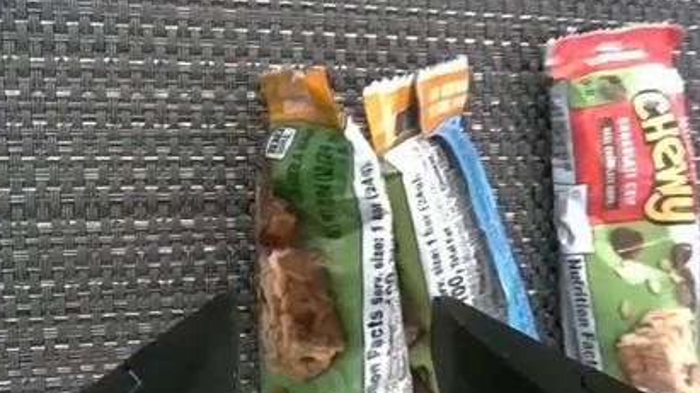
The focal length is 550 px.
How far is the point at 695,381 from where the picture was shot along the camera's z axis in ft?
0.470

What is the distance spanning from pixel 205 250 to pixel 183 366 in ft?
0.193

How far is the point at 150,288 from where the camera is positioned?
0.406 ft

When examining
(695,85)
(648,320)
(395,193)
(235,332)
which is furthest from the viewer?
(695,85)

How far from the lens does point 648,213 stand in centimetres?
14.5

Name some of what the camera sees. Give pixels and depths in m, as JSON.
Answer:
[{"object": "red-topped bar", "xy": [631, 201], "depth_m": 0.144}, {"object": "green-wrapped granola bar", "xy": [314, 295], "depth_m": 0.116}]

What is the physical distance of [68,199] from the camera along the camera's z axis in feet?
0.385

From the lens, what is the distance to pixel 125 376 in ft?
0.220

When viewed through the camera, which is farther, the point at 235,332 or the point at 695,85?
the point at 695,85

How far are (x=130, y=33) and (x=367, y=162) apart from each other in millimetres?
61

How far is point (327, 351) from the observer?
115mm

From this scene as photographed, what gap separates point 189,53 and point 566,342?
122 mm

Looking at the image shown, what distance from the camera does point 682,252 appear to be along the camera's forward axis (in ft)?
0.473

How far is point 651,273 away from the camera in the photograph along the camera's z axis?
0.473 feet

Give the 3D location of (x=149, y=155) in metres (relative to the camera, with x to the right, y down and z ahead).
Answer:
(-0.046, -0.009, 0.122)

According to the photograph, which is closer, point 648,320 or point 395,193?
point 395,193

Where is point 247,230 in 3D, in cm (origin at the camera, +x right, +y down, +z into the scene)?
(-2.5, 0.8, 13.1)

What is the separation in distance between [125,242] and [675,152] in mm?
134
